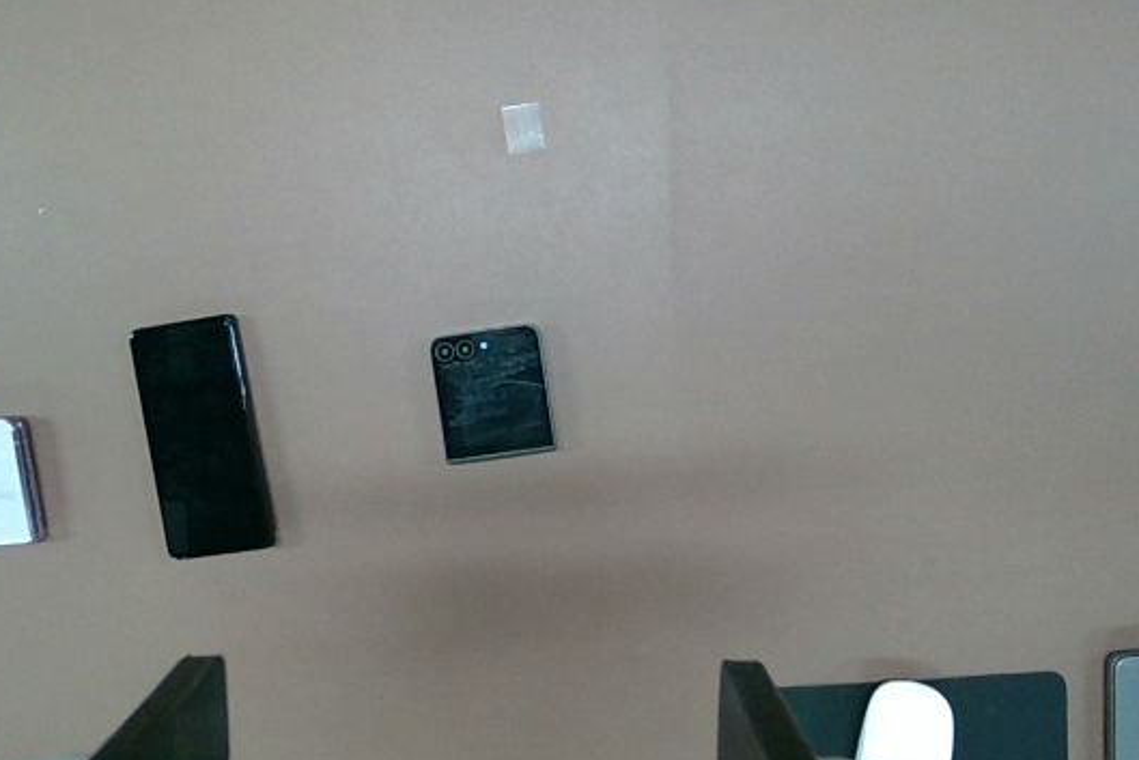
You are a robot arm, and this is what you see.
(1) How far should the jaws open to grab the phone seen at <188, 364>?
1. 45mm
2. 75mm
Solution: 2. 75mm
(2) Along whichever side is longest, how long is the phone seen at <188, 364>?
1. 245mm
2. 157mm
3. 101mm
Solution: 2. 157mm
